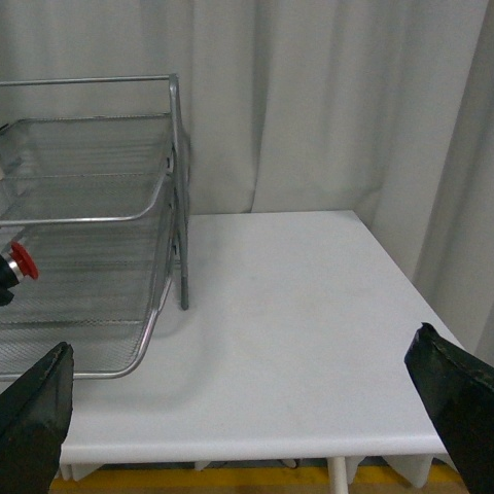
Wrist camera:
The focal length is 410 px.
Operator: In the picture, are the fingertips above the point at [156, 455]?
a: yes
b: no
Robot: a
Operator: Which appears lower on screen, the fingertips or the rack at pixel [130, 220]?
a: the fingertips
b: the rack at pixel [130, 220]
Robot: a
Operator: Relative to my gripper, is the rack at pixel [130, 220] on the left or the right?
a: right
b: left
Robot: b
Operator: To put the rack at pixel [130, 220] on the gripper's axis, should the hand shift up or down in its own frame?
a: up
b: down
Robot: b
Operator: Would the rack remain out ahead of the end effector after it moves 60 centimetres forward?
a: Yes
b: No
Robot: b
